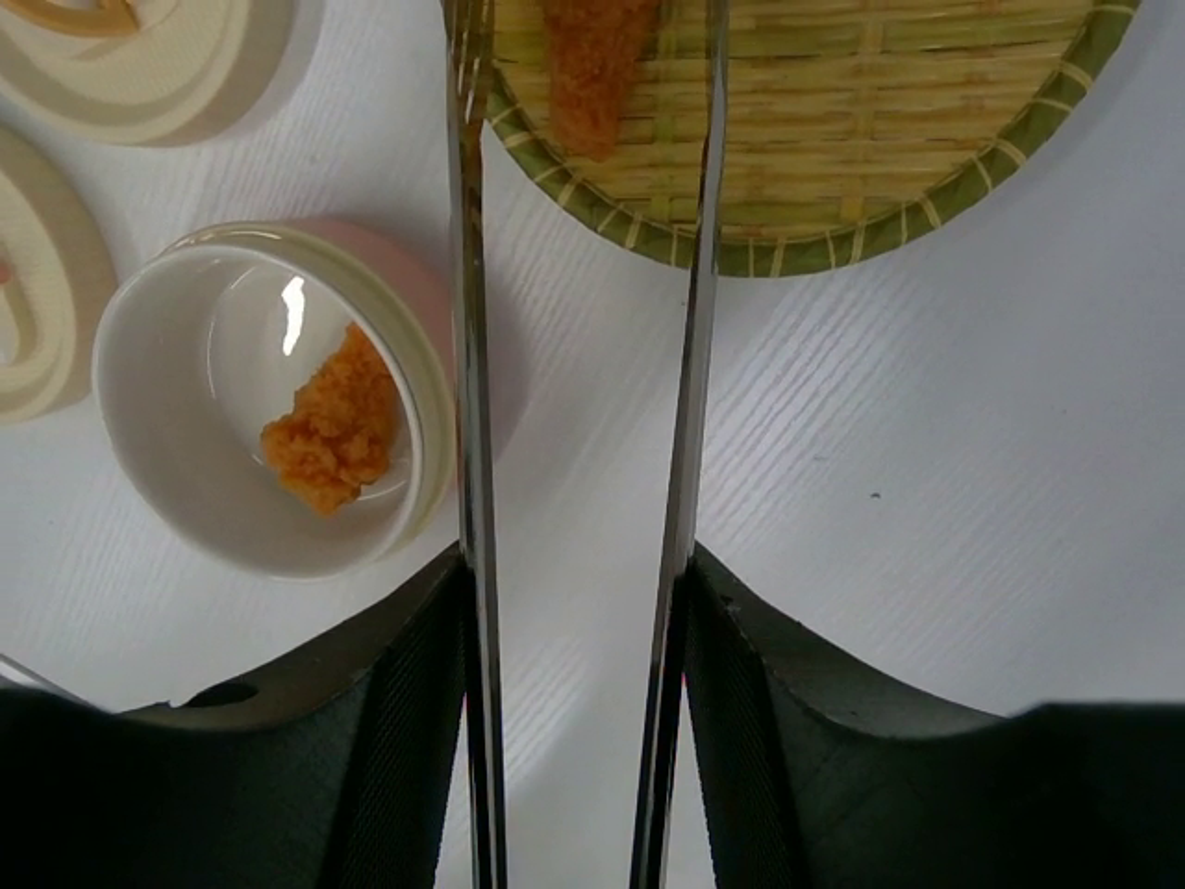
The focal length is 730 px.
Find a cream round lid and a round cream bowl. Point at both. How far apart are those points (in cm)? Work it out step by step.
Cream round lid: at (124, 73), depth ≈ 22.6 cm
Round cream bowl: at (224, 325), depth ≈ 25.1 cm
Offset across the image ≈ 7.8 cm
Depth offset = 25.1 − 22.6 = 2.5 cm
Total distance = √(offset across the image² + depth offset²) = √(7.8² + 2.5²) = 8.2 cm
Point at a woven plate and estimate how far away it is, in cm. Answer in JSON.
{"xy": [882, 112], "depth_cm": 19.6}
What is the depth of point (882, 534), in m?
0.257
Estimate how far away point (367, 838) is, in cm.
7.7
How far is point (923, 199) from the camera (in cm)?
19.6
